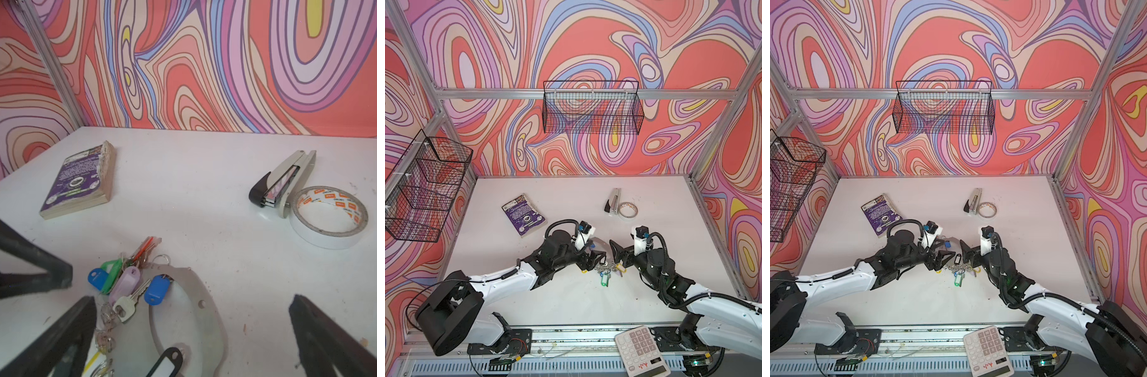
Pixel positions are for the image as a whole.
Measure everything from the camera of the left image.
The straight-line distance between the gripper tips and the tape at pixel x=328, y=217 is 29.5 cm.
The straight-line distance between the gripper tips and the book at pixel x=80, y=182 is 42.3 cm.
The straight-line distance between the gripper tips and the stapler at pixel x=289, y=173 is 32.0 cm.
